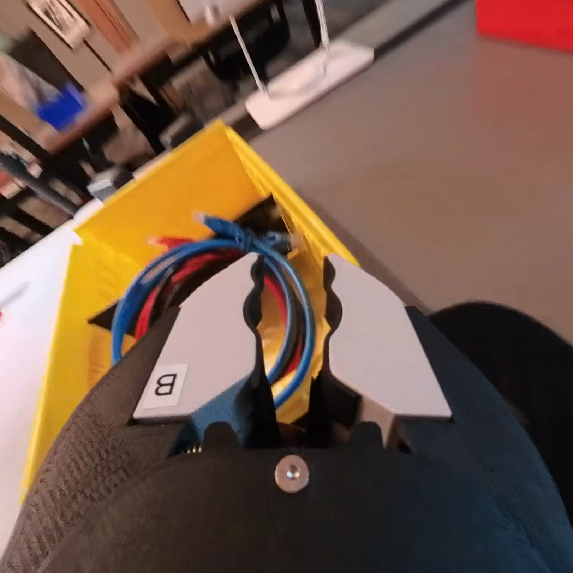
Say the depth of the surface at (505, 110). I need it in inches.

11.0

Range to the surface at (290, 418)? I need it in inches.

7.5

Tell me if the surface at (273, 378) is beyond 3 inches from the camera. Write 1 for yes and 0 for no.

1

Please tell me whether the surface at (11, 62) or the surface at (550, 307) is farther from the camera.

surface at (11, 62)

